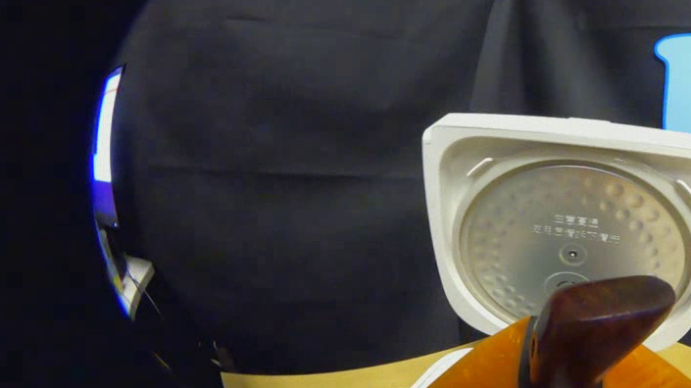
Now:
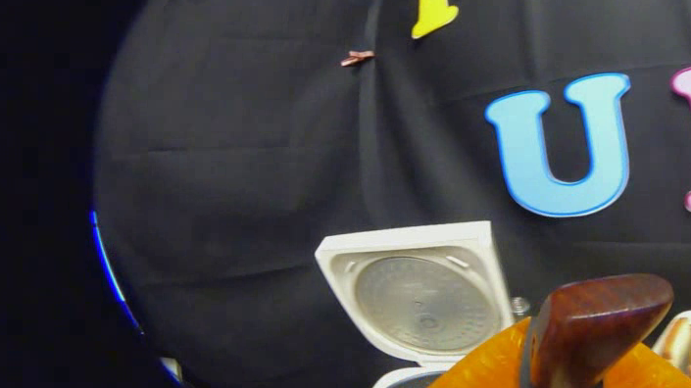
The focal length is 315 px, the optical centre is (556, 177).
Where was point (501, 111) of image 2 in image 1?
[675, 48]
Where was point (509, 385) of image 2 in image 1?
on the gripper
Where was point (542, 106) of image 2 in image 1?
out of view
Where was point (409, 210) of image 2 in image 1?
hidden
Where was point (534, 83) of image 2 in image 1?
out of view
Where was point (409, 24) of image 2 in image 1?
out of view
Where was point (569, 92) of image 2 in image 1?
out of view
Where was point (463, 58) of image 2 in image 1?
out of view
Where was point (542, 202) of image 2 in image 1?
out of view
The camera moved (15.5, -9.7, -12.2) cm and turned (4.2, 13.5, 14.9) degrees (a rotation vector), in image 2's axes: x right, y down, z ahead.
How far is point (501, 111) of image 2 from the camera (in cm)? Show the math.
Match in image 1: (675, 48)
Lens distortion: too large to triangulate
Depth by eye ≈ 70.3 cm
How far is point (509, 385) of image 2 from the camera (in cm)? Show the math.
Match in image 1: it moves with the camera, so can't triangulate
Depth by eye ≈ 8.1 cm
